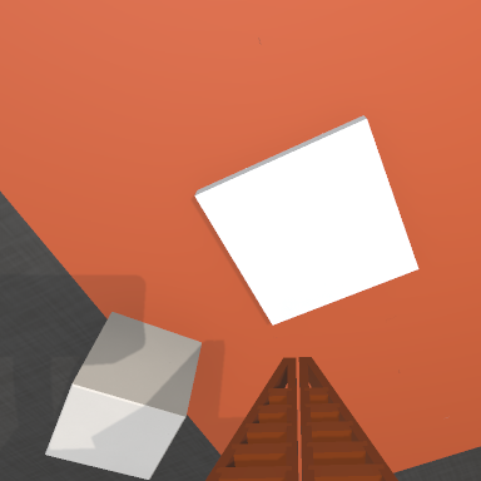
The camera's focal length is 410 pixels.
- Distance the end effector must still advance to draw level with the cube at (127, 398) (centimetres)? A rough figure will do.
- 3 centimetres
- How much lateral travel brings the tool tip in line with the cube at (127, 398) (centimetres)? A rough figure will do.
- 8 centimetres left
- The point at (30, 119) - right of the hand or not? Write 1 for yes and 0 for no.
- 0
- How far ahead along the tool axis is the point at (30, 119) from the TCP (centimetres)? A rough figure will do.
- 9 centimetres
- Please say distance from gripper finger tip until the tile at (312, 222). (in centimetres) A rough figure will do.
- 8 centimetres
